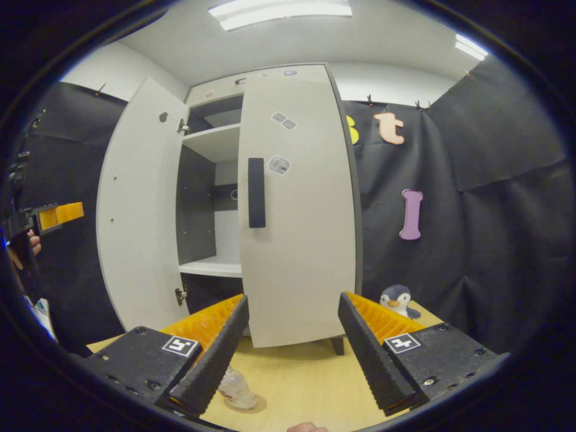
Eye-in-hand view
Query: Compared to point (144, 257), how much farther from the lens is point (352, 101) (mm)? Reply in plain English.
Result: Roughly 622 millimeters.
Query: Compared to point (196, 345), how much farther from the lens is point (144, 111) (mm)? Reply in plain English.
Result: Roughly 247 millimeters.
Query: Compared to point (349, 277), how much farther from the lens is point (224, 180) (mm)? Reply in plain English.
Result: Roughly 346 millimeters.
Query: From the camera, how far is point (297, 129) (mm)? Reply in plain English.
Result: It's roughly 412 millimeters from the lens.
